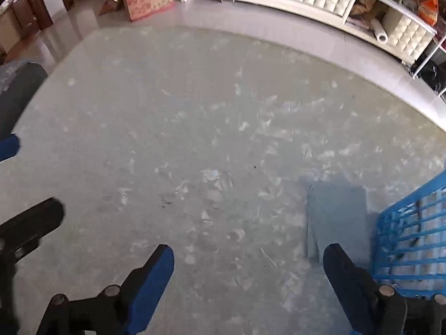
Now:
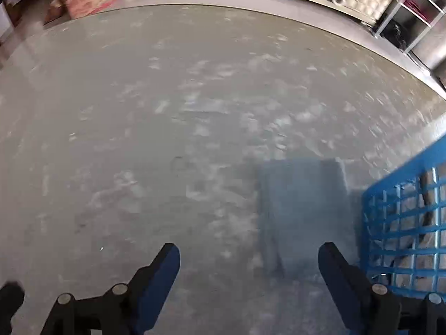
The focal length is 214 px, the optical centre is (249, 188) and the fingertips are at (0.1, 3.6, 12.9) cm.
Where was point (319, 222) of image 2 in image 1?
[342, 231]
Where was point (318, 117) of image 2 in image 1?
[354, 154]
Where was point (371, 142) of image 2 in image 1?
[391, 178]
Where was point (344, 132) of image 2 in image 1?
[371, 167]
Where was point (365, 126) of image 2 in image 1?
[388, 165]
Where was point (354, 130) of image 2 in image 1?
[379, 167]
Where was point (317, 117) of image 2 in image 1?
[353, 154]
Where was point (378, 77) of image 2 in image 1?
[405, 123]
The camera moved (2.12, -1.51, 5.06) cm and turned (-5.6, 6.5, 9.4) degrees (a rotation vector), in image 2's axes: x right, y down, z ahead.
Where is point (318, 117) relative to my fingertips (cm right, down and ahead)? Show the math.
Match in image 1: (354, 154)
Lens distortion: too large to triangulate
Depth ≈ 13.5 cm
Right of the camera ≈ 4.7 cm
Down from the camera ≈ -4.8 cm
From the fingertips = (right, down, depth) − fingertips = (4.7, -4.8, 13.5) − (0.1, 3.6, 12.9) = (4.6, -8.4, 0.6) cm
Between the fingers? no
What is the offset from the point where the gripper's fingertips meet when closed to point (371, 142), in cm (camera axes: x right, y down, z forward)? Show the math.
Match in image 1: (391, 178)
Lens distortion: too large to triangulate
Depth ≈ 13.9 cm
Right of the camera ≈ 9.1 cm
Down from the camera ≈ -3.5 cm
From the fingertips = (right, down, depth) − fingertips = (9.1, -3.5, 13.9) − (0.1, 3.6, 12.9) = (9.0, -7.1, 1.0) cm
Between the fingers? no
